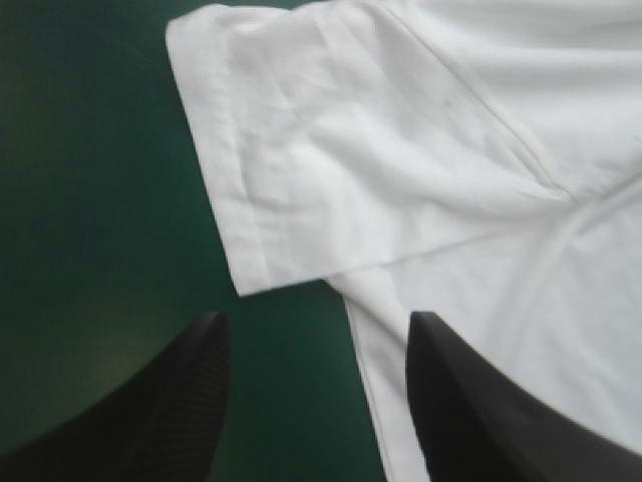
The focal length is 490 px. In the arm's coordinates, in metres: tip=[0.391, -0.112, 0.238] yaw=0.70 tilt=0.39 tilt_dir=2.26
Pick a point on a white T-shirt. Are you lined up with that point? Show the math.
White T-shirt: pixel (435, 156)
Going straight down, the gripper lands at: (319, 280)
Error right in the picture ≈ 0.067 m
Error up in the picture ≈ 0.068 m
Picture right, in the arm's axes = (cos(yaw), sin(yaw)) = (cos(0.70), sin(0.70)) = (0.765, 0.644)
Picture up, in the arm's axes = (-sin(yaw), cos(yaw)) = (-0.644, 0.765)
Move = error right × picture right + error up × picture up = 0.067 × (0.765, 0.644) + 0.068 × (-0.644, 0.765) = (0.007, 0.095) m
Target = tip + move = (0.391, -0.112) + (0.007, 0.095) = (0.398, -0.017) m
Distance to move = √(0.007² + 0.095²) = 0.095 m
Lined up (within 0.02 m)? 0.095 ≥ 0.02, so no
